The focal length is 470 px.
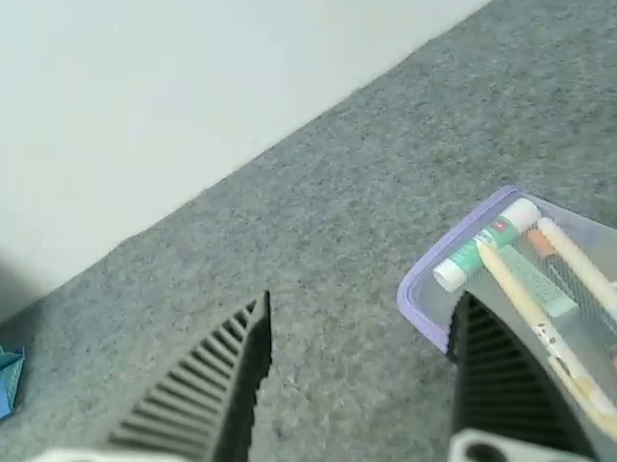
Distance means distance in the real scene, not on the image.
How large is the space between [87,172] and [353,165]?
0.274 meters

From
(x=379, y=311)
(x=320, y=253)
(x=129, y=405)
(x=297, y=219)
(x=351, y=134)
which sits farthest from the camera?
(x=351, y=134)

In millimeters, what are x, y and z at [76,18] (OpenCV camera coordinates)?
(-209, -192, 428)

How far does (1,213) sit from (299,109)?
0.330m

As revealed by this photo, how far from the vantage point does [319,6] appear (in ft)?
1.647

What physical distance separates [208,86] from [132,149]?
0.103m

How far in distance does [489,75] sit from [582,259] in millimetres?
249

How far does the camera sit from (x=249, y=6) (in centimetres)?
47.5

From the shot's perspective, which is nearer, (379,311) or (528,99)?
(379,311)

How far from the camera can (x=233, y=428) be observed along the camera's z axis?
0.090 metres

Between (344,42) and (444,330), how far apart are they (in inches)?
14.38

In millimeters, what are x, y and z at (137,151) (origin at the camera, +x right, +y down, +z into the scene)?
(-181, -84, 502)

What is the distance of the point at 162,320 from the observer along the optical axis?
429 millimetres

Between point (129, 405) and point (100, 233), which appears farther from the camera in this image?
point (100, 233)

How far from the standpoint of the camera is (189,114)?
1.656 feet

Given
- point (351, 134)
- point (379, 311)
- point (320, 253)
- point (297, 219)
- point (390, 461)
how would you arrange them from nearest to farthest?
point (390, 461) → point (379, 311) → point (320, 253) → point (297, 219) → point (351, 134)

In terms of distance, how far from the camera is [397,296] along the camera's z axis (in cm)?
33.8

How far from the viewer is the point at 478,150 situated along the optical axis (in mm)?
411

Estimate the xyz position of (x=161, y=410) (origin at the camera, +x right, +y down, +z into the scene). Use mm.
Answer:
(-27, 33, 87)

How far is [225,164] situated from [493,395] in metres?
0.489

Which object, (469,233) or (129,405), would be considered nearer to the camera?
(129,405)

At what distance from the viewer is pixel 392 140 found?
0.473m

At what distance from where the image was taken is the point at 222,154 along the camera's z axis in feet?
1.776
